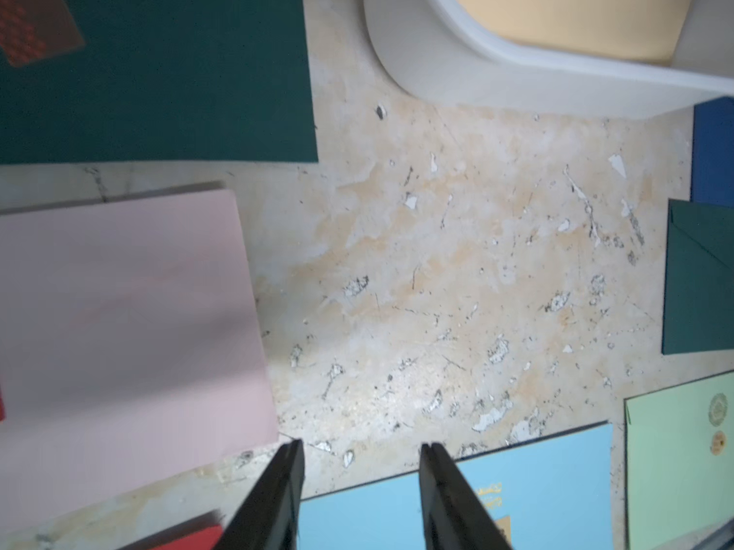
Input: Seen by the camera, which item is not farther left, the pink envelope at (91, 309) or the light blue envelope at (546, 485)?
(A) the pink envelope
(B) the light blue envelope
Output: (B) the light blue envelope
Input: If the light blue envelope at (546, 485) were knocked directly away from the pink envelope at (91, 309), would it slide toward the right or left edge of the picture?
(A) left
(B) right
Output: (B) right
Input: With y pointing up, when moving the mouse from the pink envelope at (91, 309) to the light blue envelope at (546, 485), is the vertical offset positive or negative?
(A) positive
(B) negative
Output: (B) negative
